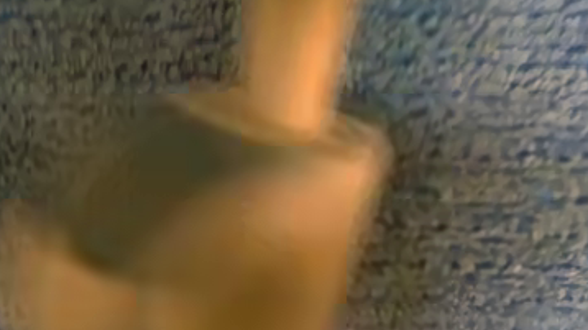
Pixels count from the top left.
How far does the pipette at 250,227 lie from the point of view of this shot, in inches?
3.1 inches.

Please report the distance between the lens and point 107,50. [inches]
3.3 inches.

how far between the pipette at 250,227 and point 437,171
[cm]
3.4 centimetres.

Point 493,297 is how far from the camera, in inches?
4.0 inches.

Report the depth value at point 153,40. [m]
0.083 metres.

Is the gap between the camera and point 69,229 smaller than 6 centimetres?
Nope.

